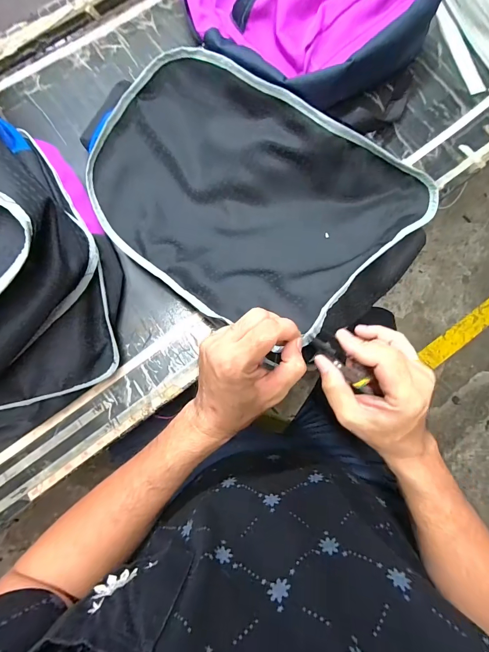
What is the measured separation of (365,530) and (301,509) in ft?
0.180

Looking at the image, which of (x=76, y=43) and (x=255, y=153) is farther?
(x=76, y=43)

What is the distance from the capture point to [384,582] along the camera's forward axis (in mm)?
230

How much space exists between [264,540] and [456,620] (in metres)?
0.136

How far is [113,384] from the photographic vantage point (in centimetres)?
46.3

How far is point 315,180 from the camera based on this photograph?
43.3cm

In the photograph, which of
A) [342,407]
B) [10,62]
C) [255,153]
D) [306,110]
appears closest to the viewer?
[342,407]

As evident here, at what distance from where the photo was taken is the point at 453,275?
50.94 inches

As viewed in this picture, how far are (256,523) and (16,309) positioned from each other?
0.308 m

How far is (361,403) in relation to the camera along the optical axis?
0.313m

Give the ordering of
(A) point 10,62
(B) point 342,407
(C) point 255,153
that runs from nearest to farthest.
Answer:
(B) point 342,407
(C) point 255,153
(A) point 10,62

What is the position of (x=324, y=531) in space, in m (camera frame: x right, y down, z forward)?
(0.067, 0.173, 0.279)

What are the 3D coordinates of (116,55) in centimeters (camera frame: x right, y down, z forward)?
(-21.8, -46.1, 56.3)

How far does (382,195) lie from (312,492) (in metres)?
0.370

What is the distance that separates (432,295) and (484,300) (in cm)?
21.1

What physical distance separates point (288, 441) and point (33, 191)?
45.1cm

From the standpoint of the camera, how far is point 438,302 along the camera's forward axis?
4.162 feet

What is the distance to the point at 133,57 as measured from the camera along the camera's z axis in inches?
22.22

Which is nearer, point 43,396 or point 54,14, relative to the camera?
point 43,396

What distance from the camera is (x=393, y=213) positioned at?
0.430 metres

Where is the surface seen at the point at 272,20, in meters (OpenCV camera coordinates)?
(0.043, -0.472, 0.510)

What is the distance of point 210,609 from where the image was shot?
0.722 ft

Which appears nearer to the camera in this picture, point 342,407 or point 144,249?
point 342,407
